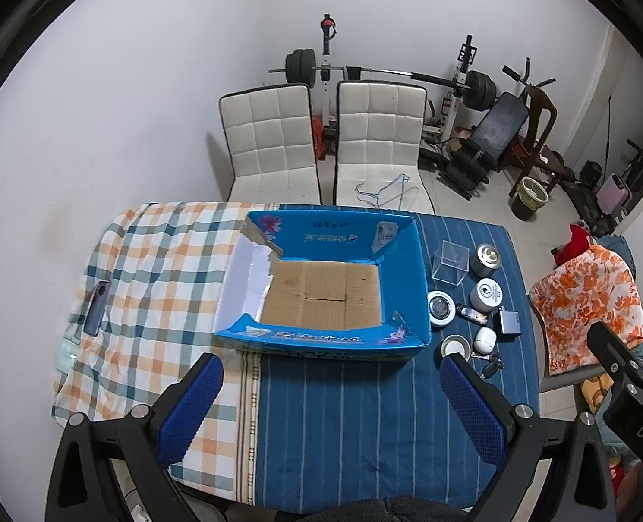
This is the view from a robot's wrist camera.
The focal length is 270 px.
Find the distance between pixel [184, 128] and the camera. Reply in plain English.
Its depth is about 931 millimetres.
Which one is deeper in the image, pixel [310, 458] or pixel [349, 53]? Reply in plain English.
Looks like pixel [349, 53].
Which has the larger depth value, pixel [392, 220] or pixel [356, 407]? Reply in plain English.
Looks like pixel [392, 220].
what is distance of pixel [522, 398] to the camera
Reply in plain English.
Roughly 380 millimetres from the viewpoint.
What's the z-distance of pixel [438, 357] from the camera? Reply in plain English.
I'd say 449 millimetres.
distance pixel [349, 53] and pixel [438, 357]
Reply in plain English.
Somewhere around 2034 millimetres.
Say how far pixel [392, 220] is from pixel [522, 398]. Reply in plain English.
It comes to 473 millimetres.
